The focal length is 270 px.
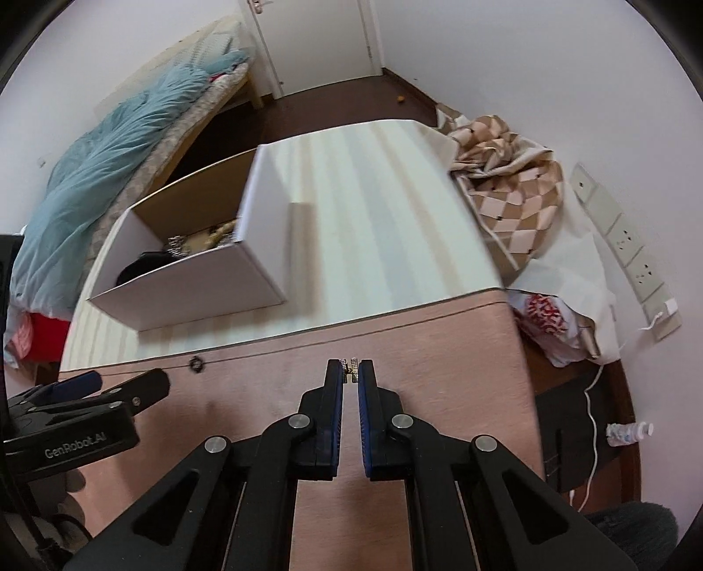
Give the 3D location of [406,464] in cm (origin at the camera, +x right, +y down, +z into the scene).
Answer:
(1.5, 4.4, 6.1)

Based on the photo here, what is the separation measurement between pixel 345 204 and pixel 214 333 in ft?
0.524

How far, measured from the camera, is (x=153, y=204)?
0.217m

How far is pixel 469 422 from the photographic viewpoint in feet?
0.438

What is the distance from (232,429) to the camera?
155 mm

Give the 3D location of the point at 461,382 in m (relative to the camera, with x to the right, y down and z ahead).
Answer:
(0.066, 0.050, 0.146)

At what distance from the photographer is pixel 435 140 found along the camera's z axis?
352mm

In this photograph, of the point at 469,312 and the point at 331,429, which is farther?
the point at 469,312

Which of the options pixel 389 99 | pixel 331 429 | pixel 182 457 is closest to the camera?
pixel 331 429

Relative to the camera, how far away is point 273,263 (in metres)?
0.179

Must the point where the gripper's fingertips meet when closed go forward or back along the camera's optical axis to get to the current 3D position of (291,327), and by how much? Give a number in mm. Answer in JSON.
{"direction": "forward", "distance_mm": 56}

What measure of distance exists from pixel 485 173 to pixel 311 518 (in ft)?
2.342

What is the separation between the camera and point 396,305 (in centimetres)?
17.9

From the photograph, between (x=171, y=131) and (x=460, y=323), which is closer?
(x=460, y=323)

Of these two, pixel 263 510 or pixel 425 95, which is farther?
pixel 425 95

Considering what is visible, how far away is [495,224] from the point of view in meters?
0.515

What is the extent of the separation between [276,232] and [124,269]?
0.153 m

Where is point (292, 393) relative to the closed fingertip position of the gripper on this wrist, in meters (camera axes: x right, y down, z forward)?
(-0.037, 0.024, 0.032)

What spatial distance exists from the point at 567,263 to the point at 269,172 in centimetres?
58.7

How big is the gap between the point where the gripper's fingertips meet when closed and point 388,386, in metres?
0.037

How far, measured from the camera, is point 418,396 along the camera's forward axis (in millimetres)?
148

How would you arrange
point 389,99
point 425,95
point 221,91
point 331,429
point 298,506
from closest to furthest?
point 331,429 < point 298,506 < point 221,91 < point 425,95 < point 389,99

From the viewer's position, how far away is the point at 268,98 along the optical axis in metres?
1.751

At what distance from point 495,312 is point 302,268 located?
0.146m

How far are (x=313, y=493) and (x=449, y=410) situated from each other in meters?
0.093

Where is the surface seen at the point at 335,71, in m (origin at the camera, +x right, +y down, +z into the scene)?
(-0.119, -1.857, 1.639)

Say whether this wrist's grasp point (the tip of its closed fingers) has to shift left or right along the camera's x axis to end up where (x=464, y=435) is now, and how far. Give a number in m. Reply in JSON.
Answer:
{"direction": "right", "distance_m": 0.064}
